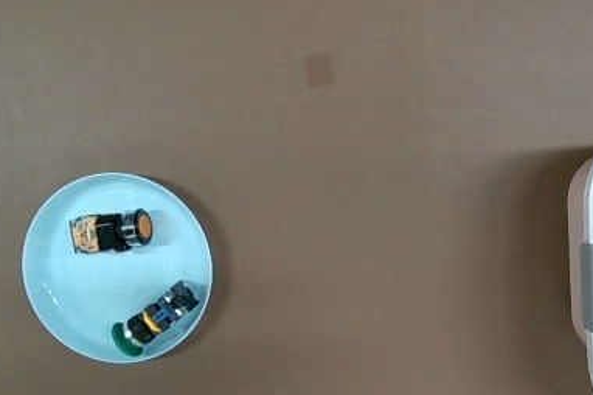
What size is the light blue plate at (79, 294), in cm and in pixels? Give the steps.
Physical span ≈ 18.5 cm
Opposite edges: (31, 224), (203, 310)
Span in the image = sqrt((203 - 31)^2 + (310 - 224)^2) = 192 px
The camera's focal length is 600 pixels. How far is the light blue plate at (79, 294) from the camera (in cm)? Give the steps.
Distance = focal length * physical span / span in the image = 600 * 18.5 / 192 = 57.8 cm
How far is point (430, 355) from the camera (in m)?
0.593
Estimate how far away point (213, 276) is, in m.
0.591
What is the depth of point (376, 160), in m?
0.576
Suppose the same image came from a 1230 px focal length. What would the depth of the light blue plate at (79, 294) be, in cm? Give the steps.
Distance = focal length * physical span / span in the image = 1230 * 18.5 / 192 = 118.5 cm
